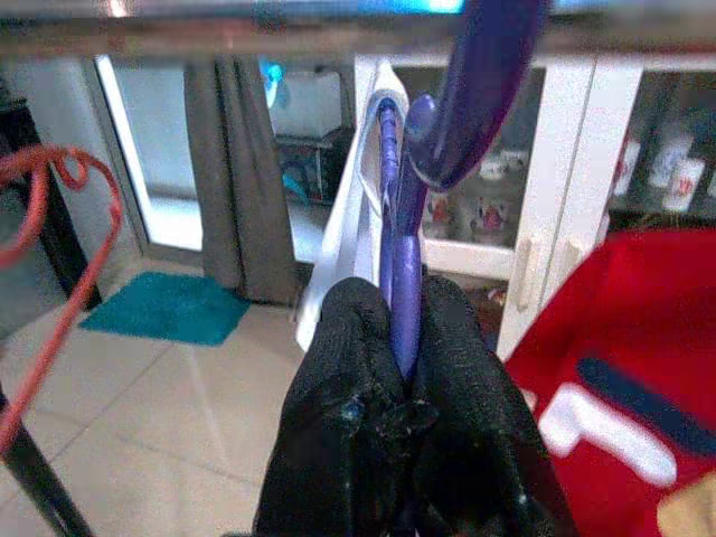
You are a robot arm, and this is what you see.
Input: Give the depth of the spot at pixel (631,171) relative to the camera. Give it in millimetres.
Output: 705 millimetres
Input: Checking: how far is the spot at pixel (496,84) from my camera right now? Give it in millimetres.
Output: 62 millimetres
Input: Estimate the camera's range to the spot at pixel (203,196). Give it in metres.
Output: 1.241 metres
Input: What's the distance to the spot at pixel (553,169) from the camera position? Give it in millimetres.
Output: 683 millimetres
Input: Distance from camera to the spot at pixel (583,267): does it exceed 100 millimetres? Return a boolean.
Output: true
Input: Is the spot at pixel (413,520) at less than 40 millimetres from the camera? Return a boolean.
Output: false
